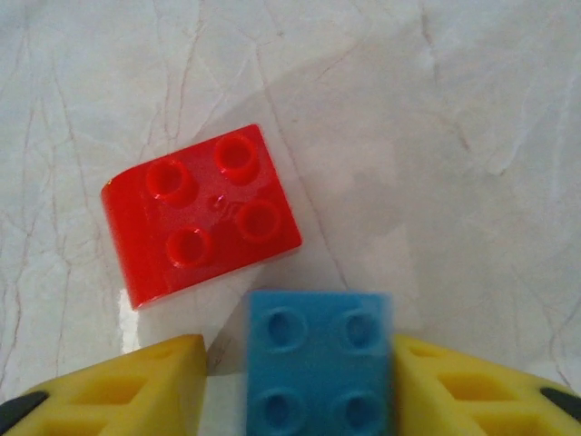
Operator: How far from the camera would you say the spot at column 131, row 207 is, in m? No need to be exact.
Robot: 0.08 m.
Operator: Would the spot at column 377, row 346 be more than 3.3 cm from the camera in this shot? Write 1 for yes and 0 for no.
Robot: 1
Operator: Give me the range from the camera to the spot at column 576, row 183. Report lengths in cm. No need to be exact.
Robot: 10 cm.
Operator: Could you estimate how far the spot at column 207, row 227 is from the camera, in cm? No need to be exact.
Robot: 8 cm.
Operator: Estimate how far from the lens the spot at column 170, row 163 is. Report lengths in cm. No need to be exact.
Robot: 8 cm.
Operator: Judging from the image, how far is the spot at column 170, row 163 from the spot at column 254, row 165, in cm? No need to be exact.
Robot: 2 cm.
